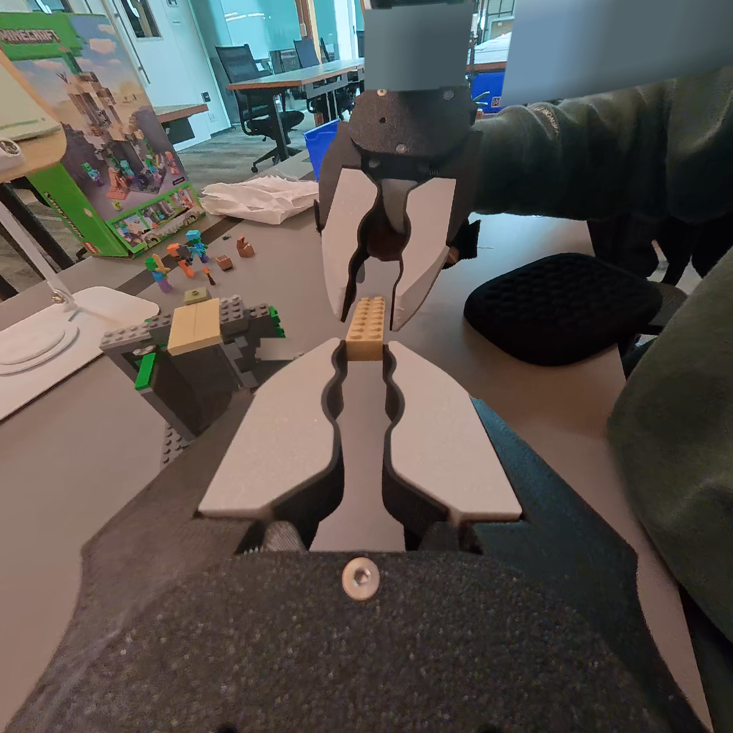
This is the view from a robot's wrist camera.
The distance from the camera to the spot at pixel [654, 558] comes out to 169mm.
The vector from the long tan studded plate at [367, 325] to the spot at pixel [720, 307] has a length of 197mm.
Between the spot at pixel [104, 194] and the black cushion at [563, 305], the distance is 625mm.
Of the spot at pixel [115, 454] and the black cushion at [563, 305], nearest the camera position is the spot at pixel [115, 454].
Of the spot at pixel [304, 234] and the long tan studded plate at [367, 325], the one nearer the lens is the long tan studded plate at [367, 325].
From the spot at pixel [654, 558] to the spot at pixel [65, 448] it is 417mm.
Relative to the camera, the spot at pixel [65, 448] sits at a depth of 253mm.
From where the picture was taken, the spot at pixel [720, 307] is about 170mm away.
